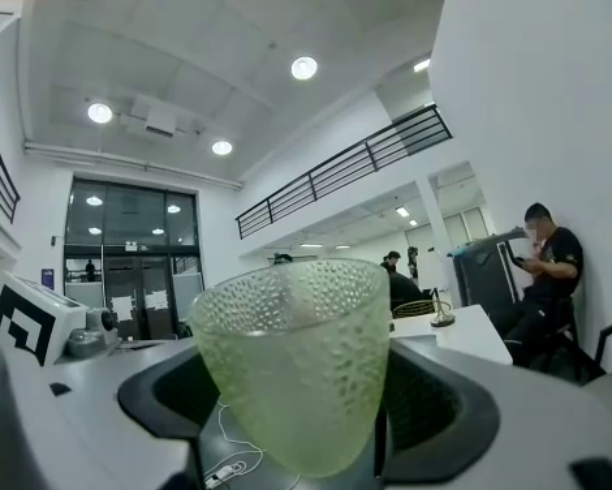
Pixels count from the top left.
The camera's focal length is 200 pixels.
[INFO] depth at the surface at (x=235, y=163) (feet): 20.9
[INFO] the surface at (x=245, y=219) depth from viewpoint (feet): 20.4
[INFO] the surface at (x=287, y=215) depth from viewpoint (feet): 16.5
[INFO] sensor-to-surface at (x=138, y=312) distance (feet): 12.5
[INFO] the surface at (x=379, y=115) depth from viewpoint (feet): 12.0
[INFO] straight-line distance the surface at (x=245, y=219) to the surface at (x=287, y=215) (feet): 6.3
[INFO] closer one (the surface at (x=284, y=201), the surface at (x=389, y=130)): surface at (x=389, y=130)
